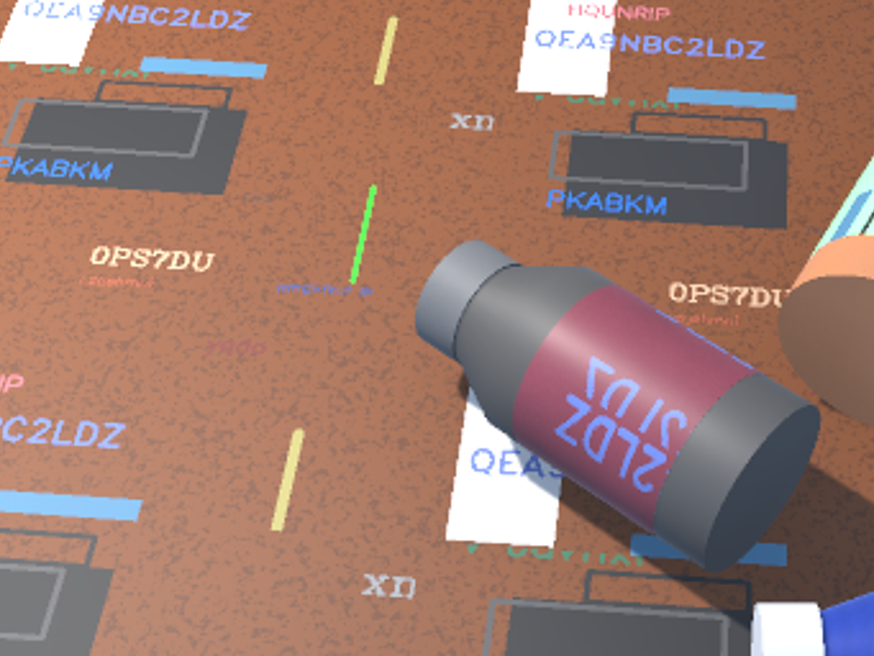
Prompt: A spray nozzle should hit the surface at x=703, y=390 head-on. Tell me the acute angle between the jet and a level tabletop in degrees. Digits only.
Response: 90

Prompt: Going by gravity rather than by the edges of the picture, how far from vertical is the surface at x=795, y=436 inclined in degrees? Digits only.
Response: 0

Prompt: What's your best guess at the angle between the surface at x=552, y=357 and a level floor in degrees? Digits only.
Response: 33

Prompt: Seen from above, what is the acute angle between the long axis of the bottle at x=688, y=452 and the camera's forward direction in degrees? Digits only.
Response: 43

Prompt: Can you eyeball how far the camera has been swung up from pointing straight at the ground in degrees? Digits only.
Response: 40

